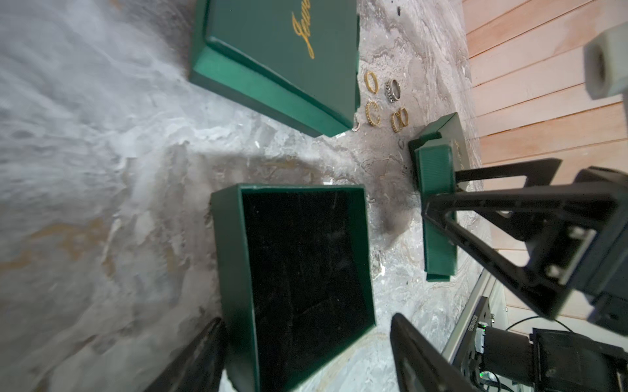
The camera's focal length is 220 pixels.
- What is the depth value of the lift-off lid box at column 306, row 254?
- Around 0.130 m.
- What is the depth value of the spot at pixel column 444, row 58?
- Around 0.370 m.
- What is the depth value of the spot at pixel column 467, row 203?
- Around 0.134 m.
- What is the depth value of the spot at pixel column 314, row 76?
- Around 0.105 m.
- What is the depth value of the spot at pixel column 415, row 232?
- Around 0.249 m.
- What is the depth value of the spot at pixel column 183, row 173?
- Around 0.097 m.
